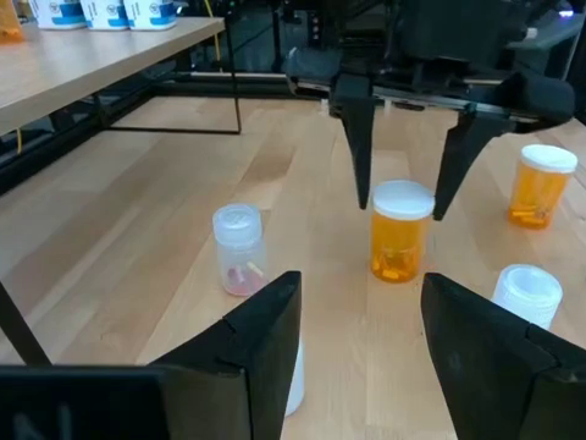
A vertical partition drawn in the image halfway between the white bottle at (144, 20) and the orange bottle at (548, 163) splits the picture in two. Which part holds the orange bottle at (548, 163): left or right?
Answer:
right
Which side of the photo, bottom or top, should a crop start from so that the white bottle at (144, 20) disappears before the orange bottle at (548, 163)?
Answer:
top
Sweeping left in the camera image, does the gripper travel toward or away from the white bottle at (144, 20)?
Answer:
toward
